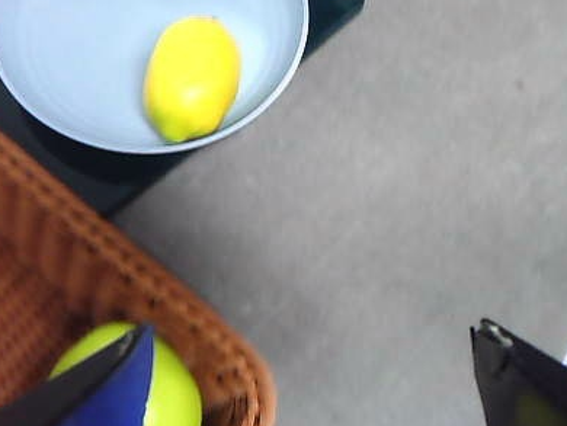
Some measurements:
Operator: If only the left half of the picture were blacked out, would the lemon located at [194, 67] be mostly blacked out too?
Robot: Yes
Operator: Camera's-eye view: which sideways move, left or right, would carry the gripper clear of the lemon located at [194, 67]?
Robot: Right
